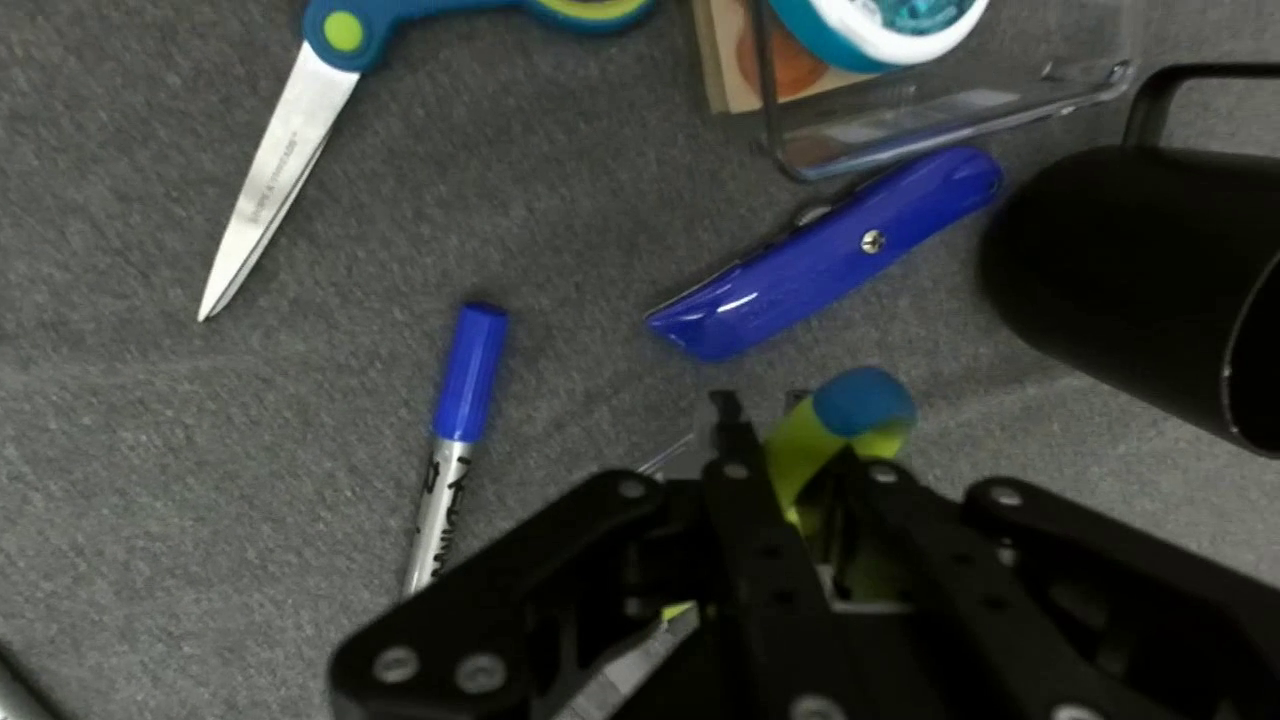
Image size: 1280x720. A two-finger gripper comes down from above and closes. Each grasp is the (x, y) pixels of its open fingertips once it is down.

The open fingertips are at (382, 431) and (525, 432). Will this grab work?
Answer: Yes

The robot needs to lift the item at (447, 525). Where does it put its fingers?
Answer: [[395, 441], [500, 455]]

